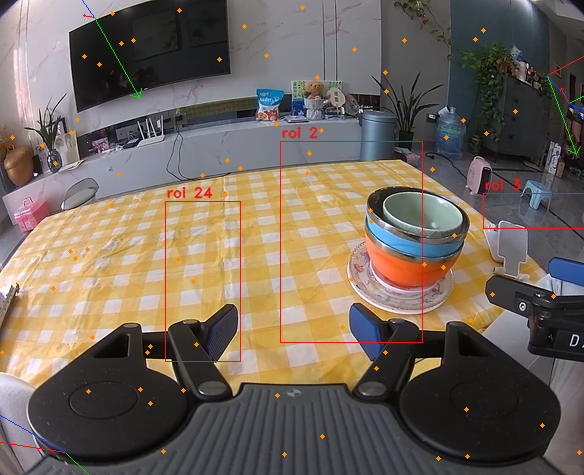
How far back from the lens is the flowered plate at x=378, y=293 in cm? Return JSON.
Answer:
{"estimate_cm": 31.9}
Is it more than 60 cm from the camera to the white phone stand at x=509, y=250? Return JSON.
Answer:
{"estimate": false}
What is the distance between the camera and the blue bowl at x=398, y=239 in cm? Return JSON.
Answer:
{"estimate_cm": 26.3}
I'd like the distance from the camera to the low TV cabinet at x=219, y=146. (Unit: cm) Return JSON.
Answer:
{"estimate_cm": 168.5}
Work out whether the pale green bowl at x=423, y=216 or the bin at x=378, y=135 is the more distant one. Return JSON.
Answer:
{"estimate": "bin"}
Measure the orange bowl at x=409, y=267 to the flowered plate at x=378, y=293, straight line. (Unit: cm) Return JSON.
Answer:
{"estimate_cm": 6.4}
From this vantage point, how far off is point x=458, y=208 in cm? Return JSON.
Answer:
{"estimate_cm": 28.8}
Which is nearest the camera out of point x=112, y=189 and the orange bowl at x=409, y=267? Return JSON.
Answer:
{"estimate": "orange bowl at x=409, y=267"}
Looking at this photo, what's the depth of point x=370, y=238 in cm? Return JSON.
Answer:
{"estimate_cm": 29.5}
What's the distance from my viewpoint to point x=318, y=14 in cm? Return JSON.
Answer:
{"estimate_cm": 145.9}
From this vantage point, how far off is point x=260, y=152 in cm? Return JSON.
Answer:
{"estimate_cm": 177.3}
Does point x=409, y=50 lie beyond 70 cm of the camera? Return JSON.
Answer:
{"estimate": true}
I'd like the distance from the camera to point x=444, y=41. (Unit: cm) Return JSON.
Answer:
{"estimate_cm": 165.1}
